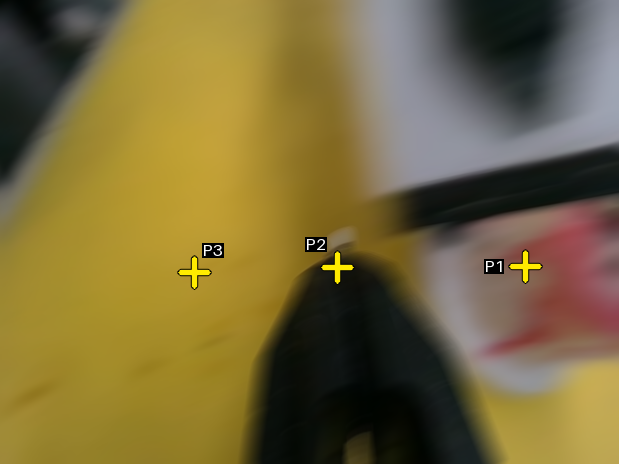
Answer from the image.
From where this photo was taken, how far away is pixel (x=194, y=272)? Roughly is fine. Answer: 14 centimetres
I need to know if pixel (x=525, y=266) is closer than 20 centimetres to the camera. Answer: Yes
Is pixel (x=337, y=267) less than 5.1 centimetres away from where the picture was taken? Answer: No
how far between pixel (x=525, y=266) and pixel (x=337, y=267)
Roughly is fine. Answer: 12 centimetres
